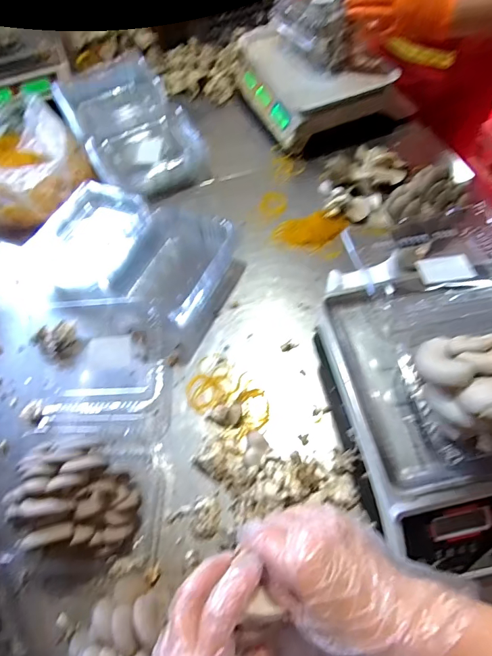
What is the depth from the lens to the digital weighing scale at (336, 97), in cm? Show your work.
Edge pixels: (247, 103), (410, 103)
True span across the view ≈ 33.5 cm
Apparent span = 410 - 247 = 163 px
Focal length ≈ 410 px
Distance = focal length · true span / apparent span = 410 · 33.5 / 163 = 84.3 cm
